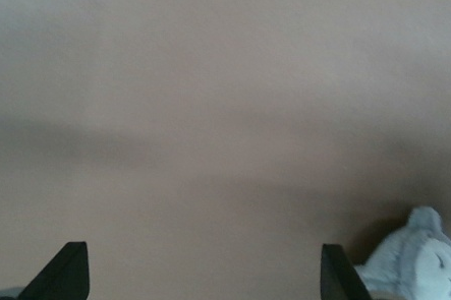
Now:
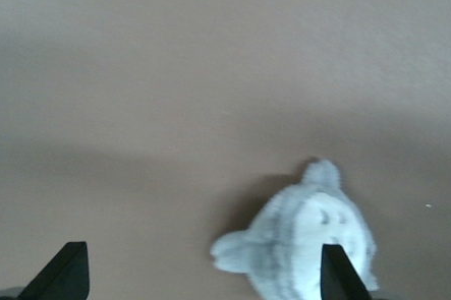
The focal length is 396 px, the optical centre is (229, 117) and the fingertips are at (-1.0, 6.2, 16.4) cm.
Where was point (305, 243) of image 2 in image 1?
[427, 285]
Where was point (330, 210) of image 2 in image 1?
[443, 254]
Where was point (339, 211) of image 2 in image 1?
out of view
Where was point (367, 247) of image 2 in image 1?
out of view
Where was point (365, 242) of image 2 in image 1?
out of view
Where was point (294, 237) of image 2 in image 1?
[417, 279]
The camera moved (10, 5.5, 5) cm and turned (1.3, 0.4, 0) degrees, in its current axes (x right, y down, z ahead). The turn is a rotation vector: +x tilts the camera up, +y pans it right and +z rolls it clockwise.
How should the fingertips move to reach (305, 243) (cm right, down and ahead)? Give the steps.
Match in image 1: (427, 285)
Lens distortion: small
Corrected for the turn = (427, 285) rotated by (-1.3, -0.4, 0) degrees = (426, 295)
Shift in x = 426 - 305 = 121 px
Pixels from centre = 426 - 229 = 197 px
Depth = (focal length · move right - pixels from centre · move ahead) / shift = (396 · 10 - 197 · 5) / 121 = (3960 - 985) / 121 = 2975 / 121 = 24.6 cm
Right of the camera = (x - centre x) · depth / focal length = (305 - 229) · 24.6 / 396 = 4.7 cm
Down from the camera = (y - centre y) · depth / focal length = (243 - 117) · 24.6 / 396 = 7.8 cm
Offset = (right, down, depth) - fingertips = (4.7, 7.8, 24.6) - (-1.0, 6.2, 16.4) = (5.7, 1.6, 8.2) cm
Is that point where the fingertips would close? no
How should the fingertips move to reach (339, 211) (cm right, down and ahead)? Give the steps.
Match in image 1: out of view, so can't triangulate
Depth by eye ≈ 24.9 cm
Right of the camera = (x - centre x) · depth / focal length = (339 - 229) · 24.9 / 396 = 6.9 cm
Down from the camera = (y - centre y) · depth / focal length = (211 - 117) · 24.9 / 396 = 5.9 cm
Offset = (right, down, depth) - fingertips = (6.9, 5.9, 24.9) - (-1.0, 6.2, 16.4) = (7.9, -0.3, 8.5) cm
Is that point where the fingertips would close? no
